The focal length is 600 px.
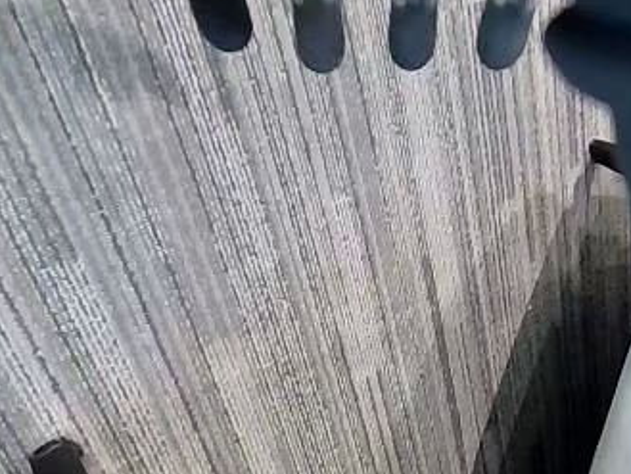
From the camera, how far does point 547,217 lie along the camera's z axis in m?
0.642

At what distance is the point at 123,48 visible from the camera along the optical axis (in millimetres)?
390

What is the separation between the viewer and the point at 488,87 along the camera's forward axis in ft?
1.815

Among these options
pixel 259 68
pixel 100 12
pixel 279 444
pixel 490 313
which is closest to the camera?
pixel 100 12

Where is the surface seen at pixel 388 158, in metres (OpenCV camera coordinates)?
(0.063, -0.067, 0.507)

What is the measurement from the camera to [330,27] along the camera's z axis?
0.518 feet

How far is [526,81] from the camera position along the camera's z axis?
580 millimetres

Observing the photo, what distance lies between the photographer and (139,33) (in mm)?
393

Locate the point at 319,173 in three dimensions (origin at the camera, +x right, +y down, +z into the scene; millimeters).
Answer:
(4, -50, 475)

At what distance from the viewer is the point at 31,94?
0.370 metres

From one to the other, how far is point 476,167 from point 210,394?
0.317 meters

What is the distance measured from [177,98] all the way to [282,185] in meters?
0.097

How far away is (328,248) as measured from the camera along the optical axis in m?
0.492

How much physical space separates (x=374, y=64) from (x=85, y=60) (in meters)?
0.214

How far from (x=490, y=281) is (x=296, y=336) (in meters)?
0.232

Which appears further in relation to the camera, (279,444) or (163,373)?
(279,444)

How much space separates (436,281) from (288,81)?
0.774 feet

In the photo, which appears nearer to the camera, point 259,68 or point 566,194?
point 259,68

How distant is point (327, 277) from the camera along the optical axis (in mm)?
496

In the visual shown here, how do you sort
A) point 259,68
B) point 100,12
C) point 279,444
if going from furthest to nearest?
point 279,444 > point 259,68 > point 100,12

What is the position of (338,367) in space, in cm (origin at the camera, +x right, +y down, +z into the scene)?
(2.1, 11.5, 52.1)

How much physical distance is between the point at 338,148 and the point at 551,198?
0.290 metres

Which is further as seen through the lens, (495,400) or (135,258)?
(495,400)
